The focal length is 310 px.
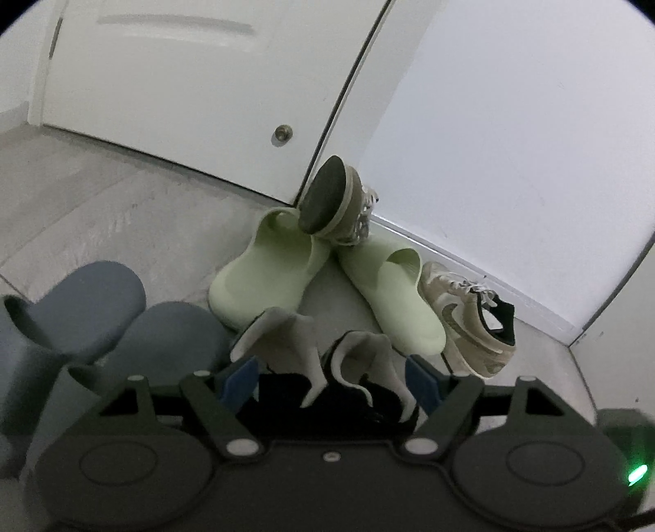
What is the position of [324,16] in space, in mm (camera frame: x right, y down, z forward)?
(-11, -402, 339)

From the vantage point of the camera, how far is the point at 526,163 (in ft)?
1.436

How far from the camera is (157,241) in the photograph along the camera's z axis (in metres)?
0.368

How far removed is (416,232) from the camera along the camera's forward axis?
1.793ft

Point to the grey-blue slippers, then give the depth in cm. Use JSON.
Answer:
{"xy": [90, 311], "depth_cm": 22.4}

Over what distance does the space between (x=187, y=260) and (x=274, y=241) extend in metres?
0.118

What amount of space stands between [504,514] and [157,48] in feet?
2.198

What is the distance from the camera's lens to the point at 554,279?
1.842 feet

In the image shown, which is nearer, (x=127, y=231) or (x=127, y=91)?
(x=127, y=231)

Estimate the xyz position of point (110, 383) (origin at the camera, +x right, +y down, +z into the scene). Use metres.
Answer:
(-0.174, 0.082, 0.186)

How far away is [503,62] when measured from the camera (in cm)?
34.3

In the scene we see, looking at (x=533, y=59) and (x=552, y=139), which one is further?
(x=552, y=139)

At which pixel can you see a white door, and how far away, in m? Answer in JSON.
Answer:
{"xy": [184, 82], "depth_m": 0.413}

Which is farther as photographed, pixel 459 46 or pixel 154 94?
pixel 154 94

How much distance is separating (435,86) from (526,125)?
0.175 m

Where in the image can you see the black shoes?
(360,393)

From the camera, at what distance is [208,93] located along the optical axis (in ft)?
1.398

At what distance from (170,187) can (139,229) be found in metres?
0.134

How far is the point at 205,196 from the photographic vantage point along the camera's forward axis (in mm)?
487

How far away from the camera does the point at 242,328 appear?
0.296 meters
